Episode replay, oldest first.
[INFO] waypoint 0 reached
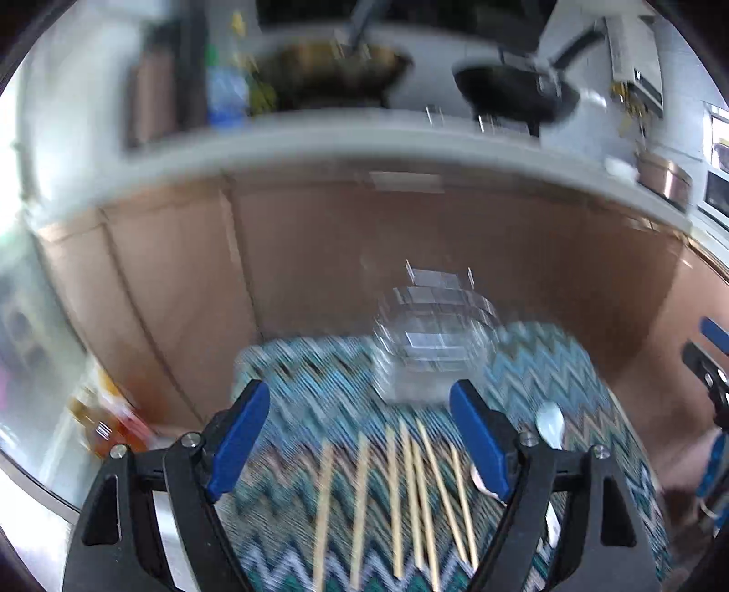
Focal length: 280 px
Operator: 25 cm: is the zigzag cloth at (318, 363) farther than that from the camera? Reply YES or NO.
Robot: YES
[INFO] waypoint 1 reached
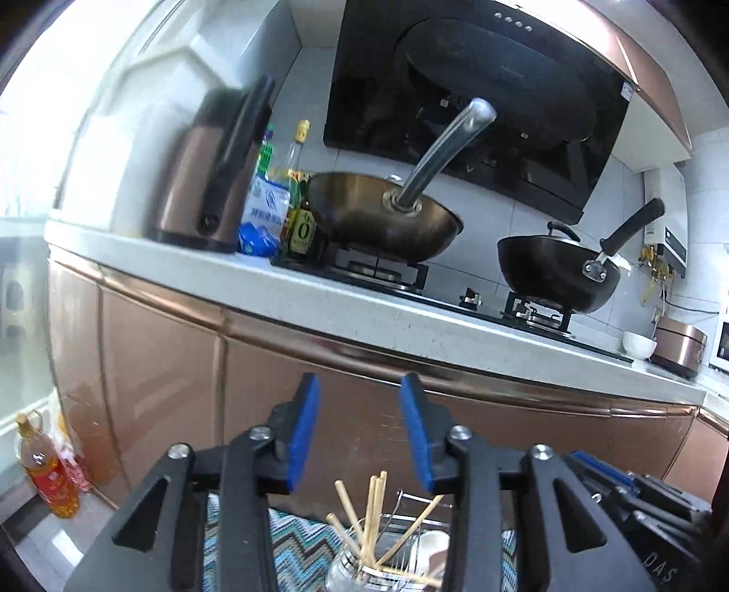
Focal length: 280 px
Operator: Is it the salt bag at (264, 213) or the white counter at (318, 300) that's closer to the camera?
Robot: The white counter
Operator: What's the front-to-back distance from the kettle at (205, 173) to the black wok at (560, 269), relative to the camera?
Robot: 12.0 cm
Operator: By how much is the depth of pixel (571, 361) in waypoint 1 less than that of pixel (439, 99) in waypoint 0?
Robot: 43.1 cm
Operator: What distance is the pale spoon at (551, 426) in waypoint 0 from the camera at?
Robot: 29.5 cm
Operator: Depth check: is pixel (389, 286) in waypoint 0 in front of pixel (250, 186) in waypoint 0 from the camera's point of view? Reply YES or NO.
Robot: NO
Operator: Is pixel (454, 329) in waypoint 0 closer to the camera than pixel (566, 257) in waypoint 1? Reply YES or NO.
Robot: YES
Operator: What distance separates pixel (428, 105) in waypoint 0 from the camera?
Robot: 71.0 cm
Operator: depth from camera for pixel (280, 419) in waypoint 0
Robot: 33.0 cm
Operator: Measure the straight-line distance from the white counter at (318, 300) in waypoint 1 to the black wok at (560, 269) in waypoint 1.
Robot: 45.7 cm
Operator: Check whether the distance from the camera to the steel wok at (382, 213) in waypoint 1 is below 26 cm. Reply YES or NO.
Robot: NO
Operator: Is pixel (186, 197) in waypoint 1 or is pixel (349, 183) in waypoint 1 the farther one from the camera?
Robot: Pixel (349, 183) in waypoint 1
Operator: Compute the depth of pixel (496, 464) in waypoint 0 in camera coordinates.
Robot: 6.7 cm
